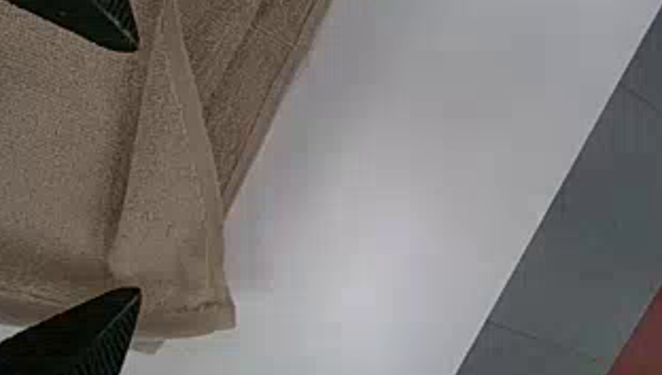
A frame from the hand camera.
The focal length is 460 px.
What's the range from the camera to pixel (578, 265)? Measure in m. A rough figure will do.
1.51
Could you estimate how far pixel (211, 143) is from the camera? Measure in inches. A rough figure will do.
10
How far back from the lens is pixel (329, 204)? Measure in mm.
288
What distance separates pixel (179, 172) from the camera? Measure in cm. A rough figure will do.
24
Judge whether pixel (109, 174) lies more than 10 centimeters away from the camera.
Yes.
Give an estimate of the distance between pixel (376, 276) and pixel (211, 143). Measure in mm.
143
